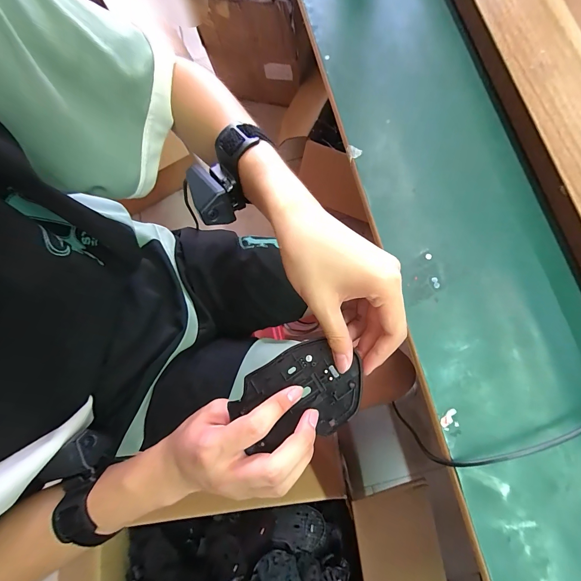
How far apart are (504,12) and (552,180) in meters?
0.21

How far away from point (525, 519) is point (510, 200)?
0.31 metres

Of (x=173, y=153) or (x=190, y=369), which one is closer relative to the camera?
(x=190, y=369)

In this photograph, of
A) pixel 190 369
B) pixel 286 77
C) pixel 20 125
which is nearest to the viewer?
pixel 20 125

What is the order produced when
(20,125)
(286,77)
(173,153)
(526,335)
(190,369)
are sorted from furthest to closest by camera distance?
(286,77) → (173,153) → (190,369) → (526,335) → (20,125)

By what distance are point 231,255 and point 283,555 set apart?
52.6 centimetres

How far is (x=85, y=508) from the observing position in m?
0.28

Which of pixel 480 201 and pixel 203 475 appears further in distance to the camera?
pixel 480 201

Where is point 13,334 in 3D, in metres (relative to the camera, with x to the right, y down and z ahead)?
(-0.263, 0.042, 0.299)

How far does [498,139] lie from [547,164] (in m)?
0.06

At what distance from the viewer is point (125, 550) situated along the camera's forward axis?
2.162 feet

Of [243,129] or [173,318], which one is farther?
[173,318]

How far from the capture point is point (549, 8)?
322 mm

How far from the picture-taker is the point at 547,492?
247 mm

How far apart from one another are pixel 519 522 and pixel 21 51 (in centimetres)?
51.8

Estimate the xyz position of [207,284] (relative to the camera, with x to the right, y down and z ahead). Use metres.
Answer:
(-0.129, -0.008, 0.480)

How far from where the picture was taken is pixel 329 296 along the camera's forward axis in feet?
0.73

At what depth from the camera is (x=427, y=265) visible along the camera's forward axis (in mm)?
305

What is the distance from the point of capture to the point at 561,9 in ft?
1.05

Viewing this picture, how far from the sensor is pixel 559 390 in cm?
26.6

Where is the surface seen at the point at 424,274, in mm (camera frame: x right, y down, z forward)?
(140, -16, 303)

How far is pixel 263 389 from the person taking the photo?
25.6 cm

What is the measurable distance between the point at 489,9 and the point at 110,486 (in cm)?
63.6
